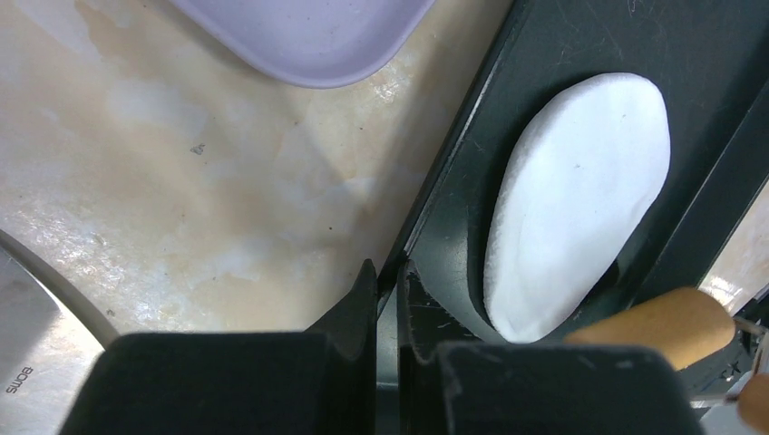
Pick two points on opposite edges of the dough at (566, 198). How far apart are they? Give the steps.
True span ≈ 14.0 cm
Edge pixels: (488, 315), (646, 79)
Span in pixels = sqrt((646 - 488)^2 + (315 - 79)^2) = 284 px
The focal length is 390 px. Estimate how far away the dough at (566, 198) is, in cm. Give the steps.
Depth = focal length * true span / span in pixels = 390 * 14.0 / 284 = 19.2 cm
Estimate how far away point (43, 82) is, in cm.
10.3
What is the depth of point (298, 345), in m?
0.041
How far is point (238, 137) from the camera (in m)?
0.129
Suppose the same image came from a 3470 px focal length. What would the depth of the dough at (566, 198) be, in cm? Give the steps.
Depth = focal length * true span / span in pixels = 3470 * 14.0 / 284 = 171.1 cm
